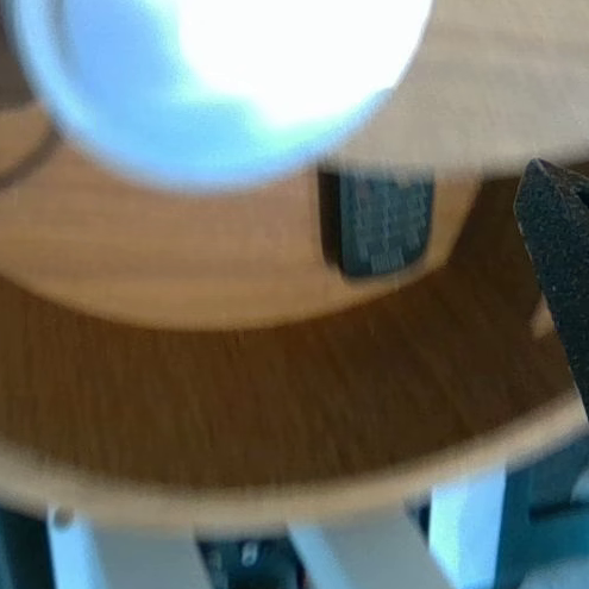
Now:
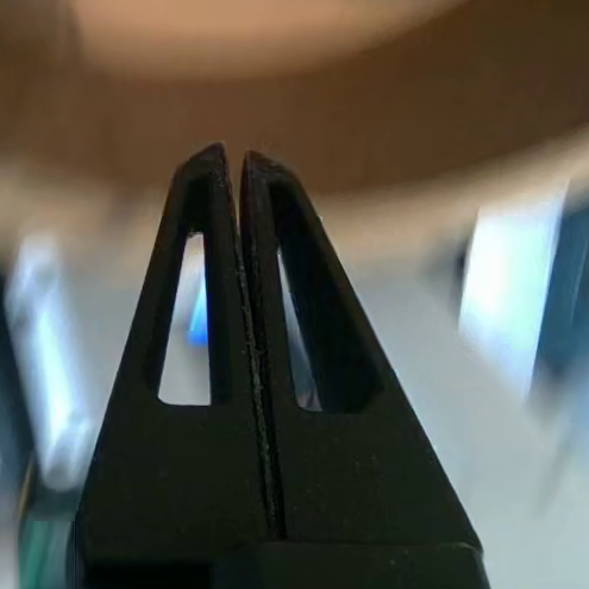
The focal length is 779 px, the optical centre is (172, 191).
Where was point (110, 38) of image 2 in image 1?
[148, 337]
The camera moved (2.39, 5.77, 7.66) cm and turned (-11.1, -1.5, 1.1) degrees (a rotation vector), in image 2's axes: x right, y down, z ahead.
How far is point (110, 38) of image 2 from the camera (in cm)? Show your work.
In image 1: (148, 337)
Lens distortion: small
With the camera's turn undone = (148, 337) rotated by (11.1, 1.5, -1.1) degrees = (170, 185)
Parallax in y = 185 − 38 = 147 px
Pixels from centre = 185 − 191 = -6 px
Depth = (focal length × move down − pixels from centre × move ahead) ÷ parallax = (779 × 5.77 − (-6) × 7.66) ÷ 147 = (4494.83 − (-45.96)) ÷ 147 = 4540.79 ÷ 147 = 30.9 cm
